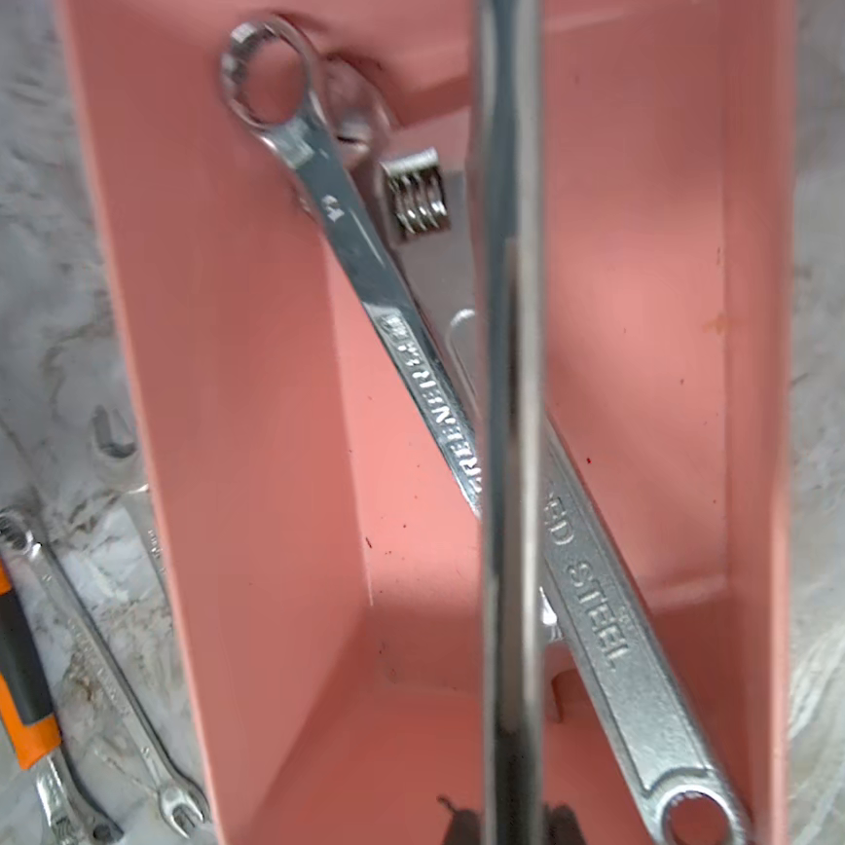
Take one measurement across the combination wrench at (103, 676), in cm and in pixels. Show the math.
True size: about 17.0 cm
Endpoints: (1, 510), (196, 827)
Apparent size = sqrt((196 - 1)^2 + (827 - 510)^2) = 372 px
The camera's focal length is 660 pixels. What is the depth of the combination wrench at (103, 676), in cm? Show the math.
Distance = focal length * true size / apparent size = 660 * 17.0 / 372 = 30.2 cm
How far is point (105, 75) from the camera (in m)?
0.155
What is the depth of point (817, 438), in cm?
20.1
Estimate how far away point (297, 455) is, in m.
0.214
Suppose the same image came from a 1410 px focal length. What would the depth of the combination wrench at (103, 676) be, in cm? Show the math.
Distance = focal length * true size / apparent size = 1410 * 17.0 / 372 = 64.4 cm
